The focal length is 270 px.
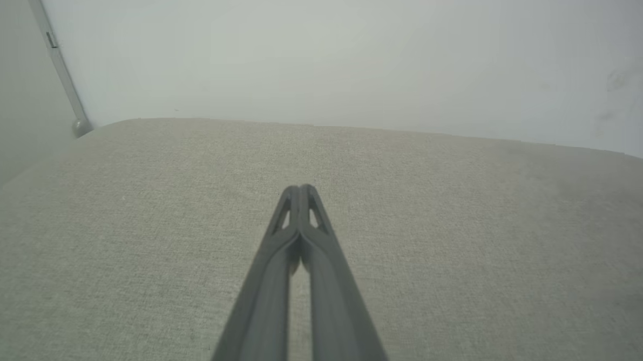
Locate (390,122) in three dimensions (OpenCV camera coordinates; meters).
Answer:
(0.181, -0.156, 0.698)

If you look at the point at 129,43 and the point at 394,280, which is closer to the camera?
the point at 394,280

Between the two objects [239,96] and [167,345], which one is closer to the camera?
[167,345]

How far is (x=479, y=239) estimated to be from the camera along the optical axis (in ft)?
0.874

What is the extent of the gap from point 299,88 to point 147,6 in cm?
39.5

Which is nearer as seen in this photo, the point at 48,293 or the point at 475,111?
the point at 48,293

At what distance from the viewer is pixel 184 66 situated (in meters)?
0.638

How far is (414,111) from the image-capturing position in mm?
679

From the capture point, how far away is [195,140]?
40.3cm

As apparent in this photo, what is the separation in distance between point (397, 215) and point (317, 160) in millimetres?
138

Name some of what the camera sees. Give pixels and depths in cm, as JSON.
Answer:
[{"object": "metal strip", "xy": [58, 63], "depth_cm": 62.7}]

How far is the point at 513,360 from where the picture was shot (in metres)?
0.185

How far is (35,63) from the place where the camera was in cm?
57.2

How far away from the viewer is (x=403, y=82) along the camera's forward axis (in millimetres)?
640

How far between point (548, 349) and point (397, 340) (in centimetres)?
11.5

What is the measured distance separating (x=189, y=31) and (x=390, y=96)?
510 mm

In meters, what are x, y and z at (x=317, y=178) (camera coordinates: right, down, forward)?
(-0.006, -0.003, 0.330)

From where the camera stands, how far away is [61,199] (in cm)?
27.4
